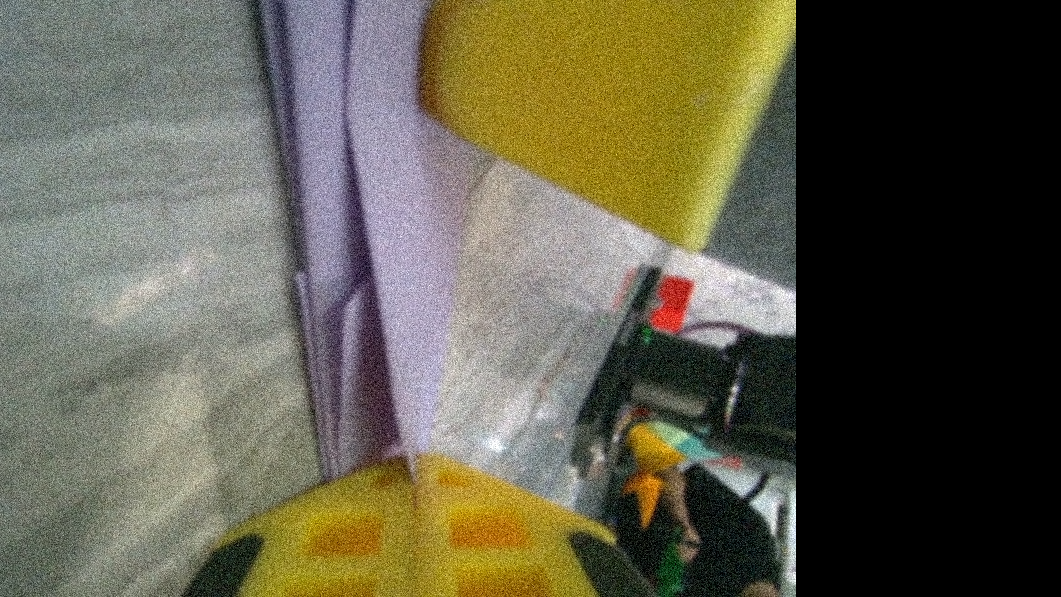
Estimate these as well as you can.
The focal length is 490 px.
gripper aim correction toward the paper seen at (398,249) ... left: 2 mm, up: 45 mm
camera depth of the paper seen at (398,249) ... 77 mm
